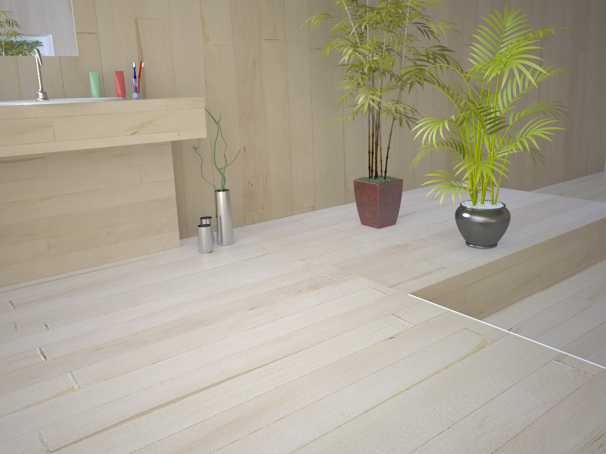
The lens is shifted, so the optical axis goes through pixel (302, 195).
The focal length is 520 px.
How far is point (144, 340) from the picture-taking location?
1.73 meters

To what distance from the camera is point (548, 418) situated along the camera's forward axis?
49.5 inches

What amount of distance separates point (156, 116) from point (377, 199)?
4.26 ft

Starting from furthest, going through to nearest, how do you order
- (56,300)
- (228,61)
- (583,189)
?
(583,189) → (228,61) → (56,300)

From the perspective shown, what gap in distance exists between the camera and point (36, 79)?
2.36 metres

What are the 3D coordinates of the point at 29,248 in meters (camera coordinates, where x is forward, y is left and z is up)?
(2.31, 1.21, -0.23)

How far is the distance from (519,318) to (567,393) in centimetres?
106

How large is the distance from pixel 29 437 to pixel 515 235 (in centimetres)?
233

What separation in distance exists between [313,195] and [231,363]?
6.43ft

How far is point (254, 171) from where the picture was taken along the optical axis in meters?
3.13

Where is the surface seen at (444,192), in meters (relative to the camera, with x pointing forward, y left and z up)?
(2.41, -0.65, 0.01)

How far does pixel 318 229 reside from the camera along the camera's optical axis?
9.86ft

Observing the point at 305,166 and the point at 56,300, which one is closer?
the point at 56,300

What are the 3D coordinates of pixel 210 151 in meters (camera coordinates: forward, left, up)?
(2.93, 0.52, 0.25)

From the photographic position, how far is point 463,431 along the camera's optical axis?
4.01 ft

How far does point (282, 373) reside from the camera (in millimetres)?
1501

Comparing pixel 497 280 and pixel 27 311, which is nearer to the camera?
pixel 27 311

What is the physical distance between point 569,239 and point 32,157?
8.76 ft

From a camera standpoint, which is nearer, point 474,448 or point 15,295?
point 474,448

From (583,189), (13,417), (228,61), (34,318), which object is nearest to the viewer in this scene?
(13,417)

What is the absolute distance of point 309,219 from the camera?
3228 mm

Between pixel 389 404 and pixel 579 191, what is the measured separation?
440cm

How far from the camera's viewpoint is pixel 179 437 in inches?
48.8
